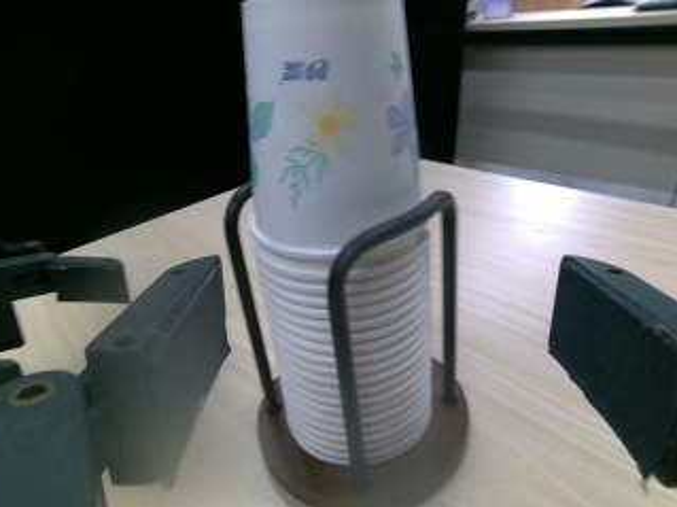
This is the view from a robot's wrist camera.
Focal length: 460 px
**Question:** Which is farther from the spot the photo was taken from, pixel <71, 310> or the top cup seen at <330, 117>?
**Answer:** Pixel <71, 310>

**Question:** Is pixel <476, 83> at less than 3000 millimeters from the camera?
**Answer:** Yes

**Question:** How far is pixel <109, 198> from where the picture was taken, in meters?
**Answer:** Approx. 0.696 meters

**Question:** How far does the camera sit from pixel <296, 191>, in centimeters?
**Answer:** Approx. 15.5 centimeters

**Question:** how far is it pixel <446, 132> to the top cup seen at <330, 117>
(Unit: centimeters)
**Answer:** Approx. 138.8 centimeters

